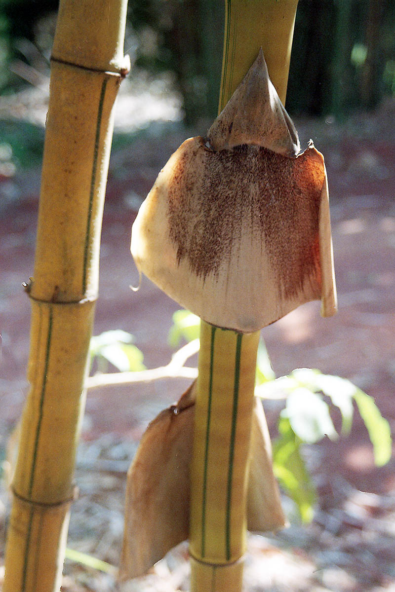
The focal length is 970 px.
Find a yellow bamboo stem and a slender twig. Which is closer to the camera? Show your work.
Yellow bamboo stem: pixel (220, 456), depth ~ 115.9 cm
Slender twig: pixel (151, 373), depth ~ 133.3 cm
Comparison: 115.9 < 133.3
Answer: yellow bamboo stem
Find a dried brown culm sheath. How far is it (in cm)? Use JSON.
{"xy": [240, 218], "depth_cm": 100.9}
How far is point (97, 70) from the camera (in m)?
1.058
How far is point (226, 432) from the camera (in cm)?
114.5
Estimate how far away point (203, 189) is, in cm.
101.2
